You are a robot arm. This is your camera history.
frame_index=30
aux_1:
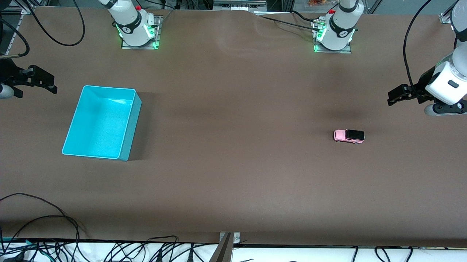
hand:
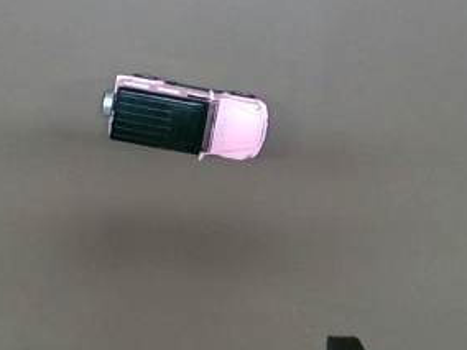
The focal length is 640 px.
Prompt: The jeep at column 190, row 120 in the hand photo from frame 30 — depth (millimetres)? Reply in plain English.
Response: The distance from the camera to the jeep at column 190, row 120 in the hand photo from frame 30 is 462 millimeters.

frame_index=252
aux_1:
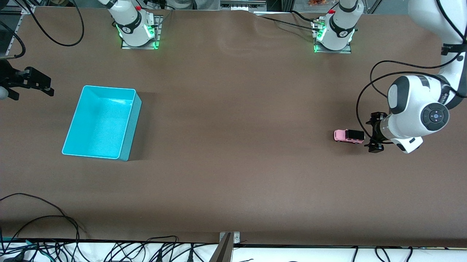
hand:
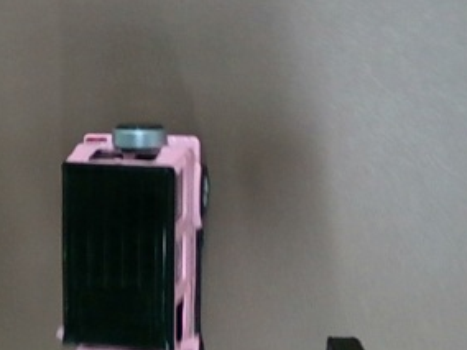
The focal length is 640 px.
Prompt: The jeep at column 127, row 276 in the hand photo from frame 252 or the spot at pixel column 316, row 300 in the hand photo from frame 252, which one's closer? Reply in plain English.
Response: For the spot at pixel column 316, row 300 in the hand photo from frame 252 versus the jeep at column 127, row 276 in the hand photo from frame 252, closer to the camera is the jeep at column 127, row 276 in the hand photo from frame 252.

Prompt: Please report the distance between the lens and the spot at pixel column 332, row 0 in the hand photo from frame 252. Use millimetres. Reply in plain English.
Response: Along the camera's viewing axis, the spot at pixel column 332, row 0 in the hand photo from frame 252 is 247 millimeters out.

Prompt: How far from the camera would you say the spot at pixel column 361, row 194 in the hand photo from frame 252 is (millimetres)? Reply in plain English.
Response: The spot at pixel column 361, row 194 in the hand photo from frame 252 is at a depth of 261 millimeters.

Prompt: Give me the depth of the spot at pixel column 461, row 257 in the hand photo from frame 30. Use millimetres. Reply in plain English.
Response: The spot at pixel column 461, row 257 in the hand photo from frame 30 appears at a camera distance of 573 millimeters.

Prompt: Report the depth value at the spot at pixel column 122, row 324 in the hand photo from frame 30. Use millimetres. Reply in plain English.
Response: In camera coordinates, the spot at pixel column 122, row 324 in the hand photo from frame 30 has a depth of 577 millimeters.

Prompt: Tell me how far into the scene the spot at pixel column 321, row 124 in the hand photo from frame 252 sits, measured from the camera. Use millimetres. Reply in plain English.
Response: The spot at pixel column 321, row 124 in the hand photo from frame 252 has a depth from the camera of 257 millimeters.

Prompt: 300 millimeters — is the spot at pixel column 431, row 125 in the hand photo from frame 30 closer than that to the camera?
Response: nope

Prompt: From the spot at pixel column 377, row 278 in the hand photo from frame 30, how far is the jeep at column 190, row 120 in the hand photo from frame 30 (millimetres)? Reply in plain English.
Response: distance from the spot at pixel column 377, row 278 in the hand photo from frame 30 to the jeep at column 190, row 120 in the hand photo from frame 30 is roughly 231 millimeters

